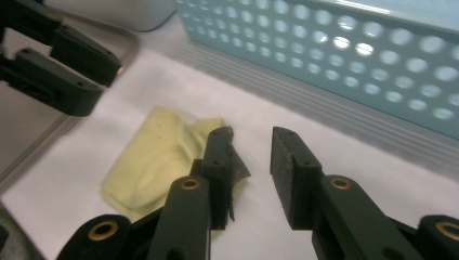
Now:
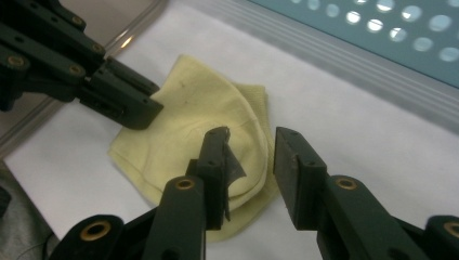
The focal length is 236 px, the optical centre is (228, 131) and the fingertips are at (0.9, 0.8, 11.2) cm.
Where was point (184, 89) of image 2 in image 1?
[160, 128]
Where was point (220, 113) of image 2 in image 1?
[191, 142]
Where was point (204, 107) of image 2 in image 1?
[175, 139]
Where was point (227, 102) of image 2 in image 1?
[194, 133]
